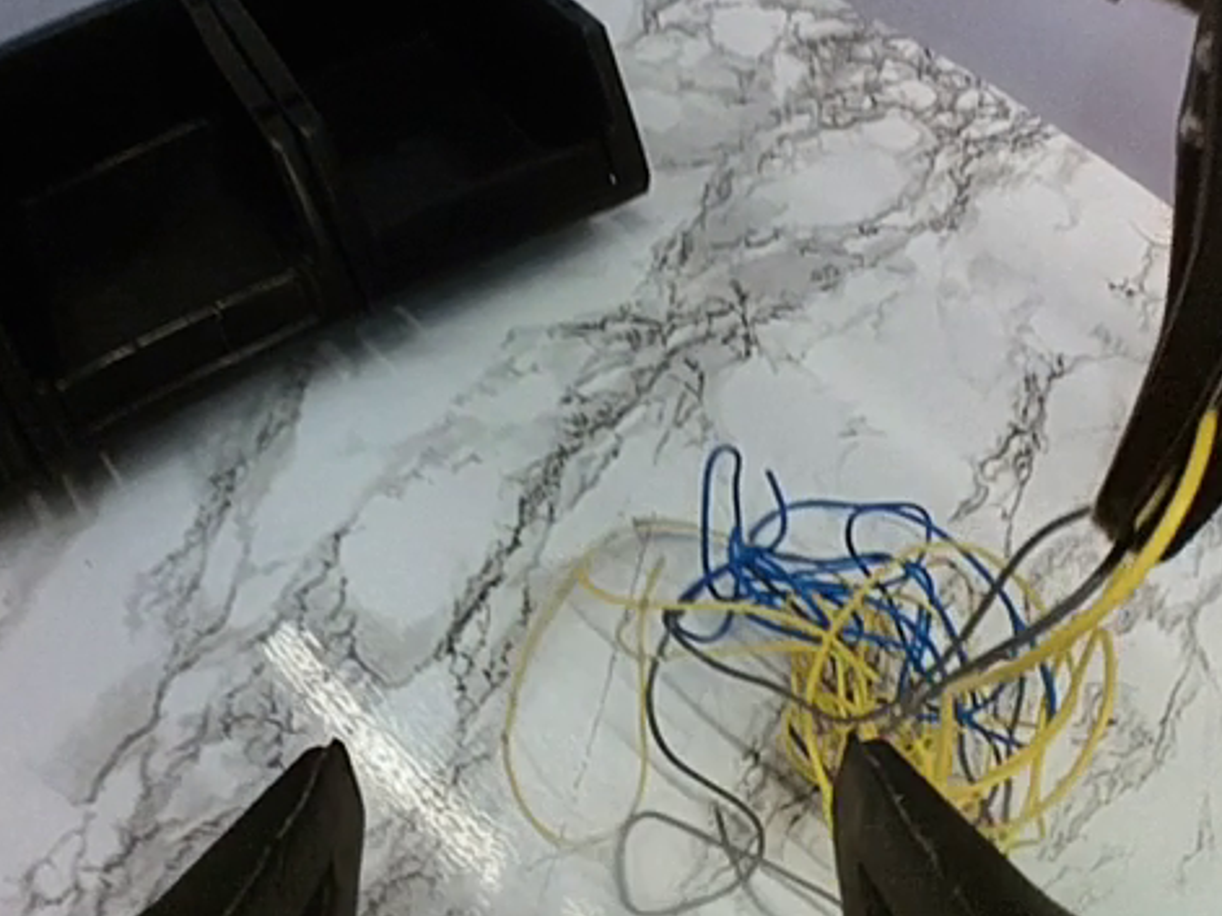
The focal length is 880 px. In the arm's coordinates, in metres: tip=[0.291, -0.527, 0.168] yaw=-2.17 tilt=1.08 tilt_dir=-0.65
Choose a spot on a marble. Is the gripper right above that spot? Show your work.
Marble: at (875, 281)
Spot straight below the gripper: (550, 857)
Error right in the picture ~ 0.131 m
Error up in the picture ~ 0.214 m
Picture right, in the arm's axes = (cos(yaw), sin(yaw)) = (cos(-2.17), sin(-2.17)) = (-0.564, -0.826)
Picture up, in the arm's axes = (-sin(yaw), cos(yaw)) = (0.826, -0.564)
Move = error right * picture right + error up * picture up = 0.131 * (-0.564, -0.826) + 0.214 * (0.826, -0.564) = (0.103, -0.229) m
New position = tip + move = (0.291, -0.527) + (0.103, -0.229) = (0.394, -0.756) m
Distance to move = sqrt(0.103**2 + (-0.229)**2) = 0.251 m
Lined up (within 0.02 m)? 0.251 >= 0.02, so no
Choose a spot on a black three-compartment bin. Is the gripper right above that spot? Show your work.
Black three-compartment bin: at (310, 123)
Spot straight below the gripper: (550, 857)
Error right in the picture ~ -0.084 m
Error up in the picture ~ 0.203 m
Picture right, in the arm's axes = (cos(yaw), sin(yaw)) = (cos(-2.17), sin(-2.17)) = (-0.564, -0.826)
Picture up, in the arm's axes = (-sin(yaw), cos(yaw)) = (0.826, -0.564)
Move = error right * picture right + error up * picture up = -0.084 * (-0.564, -0.826) + 0.203 * (0.826, -0.564) = (0.215, -0.045) m
New position = tip + move = (0.291, -0.527) + (0.215, -0.045) = (0.506, -0.572) m
Distance to move = sqrt(0.215**2 + (-0.045)**2) = 0.220 m
Lined up (within 0.02 m)? 0.220 >= 0.02, so no
